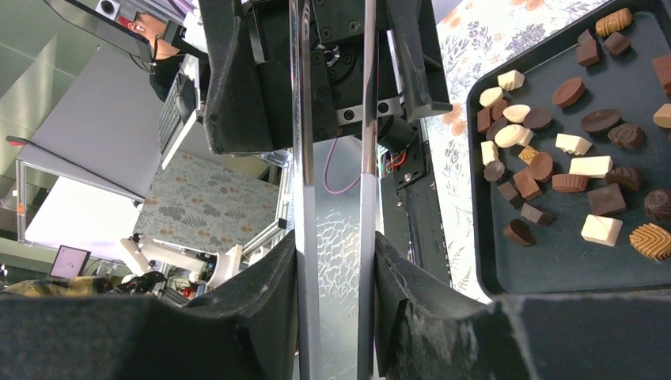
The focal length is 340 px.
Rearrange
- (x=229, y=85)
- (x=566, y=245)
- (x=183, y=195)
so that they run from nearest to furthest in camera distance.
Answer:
(x=229, y=85), (x=566, y=245), (x=183, y=195)

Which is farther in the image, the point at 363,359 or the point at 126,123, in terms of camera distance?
the point at 126,123

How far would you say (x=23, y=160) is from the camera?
74.60 inches

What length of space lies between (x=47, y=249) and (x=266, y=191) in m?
1.838

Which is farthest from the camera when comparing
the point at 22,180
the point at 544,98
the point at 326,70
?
the point at 22,180

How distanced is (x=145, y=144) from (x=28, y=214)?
1.303 m

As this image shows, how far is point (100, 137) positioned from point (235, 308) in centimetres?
250.2

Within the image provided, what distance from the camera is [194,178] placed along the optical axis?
2317 mm

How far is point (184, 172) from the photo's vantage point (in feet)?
7.549

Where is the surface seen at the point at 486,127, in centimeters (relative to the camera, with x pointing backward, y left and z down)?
(-49.5, -21.4, -9.7)

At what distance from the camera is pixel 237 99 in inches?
5.58

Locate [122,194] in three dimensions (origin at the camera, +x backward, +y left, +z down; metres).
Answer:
(-2.130, 1.359, 0.002)

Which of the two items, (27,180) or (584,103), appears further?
(27,180)

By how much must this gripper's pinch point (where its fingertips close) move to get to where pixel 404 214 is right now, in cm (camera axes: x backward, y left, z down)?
(-44.0, -11.4, 1.8)

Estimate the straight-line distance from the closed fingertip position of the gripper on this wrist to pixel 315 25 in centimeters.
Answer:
12.5

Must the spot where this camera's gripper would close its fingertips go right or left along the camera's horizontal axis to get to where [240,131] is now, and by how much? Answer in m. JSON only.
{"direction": "left", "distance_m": 0.040}

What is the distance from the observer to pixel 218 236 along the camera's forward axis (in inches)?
85.96

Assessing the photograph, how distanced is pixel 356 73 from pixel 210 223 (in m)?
2.184

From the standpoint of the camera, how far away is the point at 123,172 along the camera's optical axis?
2.105 metres

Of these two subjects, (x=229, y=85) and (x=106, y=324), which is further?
(x=229, y=85)

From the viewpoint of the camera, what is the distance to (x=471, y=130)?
509 mm

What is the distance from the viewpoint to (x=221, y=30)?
0.157 m

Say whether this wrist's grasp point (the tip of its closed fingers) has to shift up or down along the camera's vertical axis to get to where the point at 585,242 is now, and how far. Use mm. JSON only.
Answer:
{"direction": "down", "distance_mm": 33}

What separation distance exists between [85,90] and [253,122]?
2526 mm

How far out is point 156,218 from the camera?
2.034m

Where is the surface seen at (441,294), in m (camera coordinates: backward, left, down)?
(-0.077, -0.023, 0.023)

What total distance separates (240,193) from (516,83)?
220.0cm
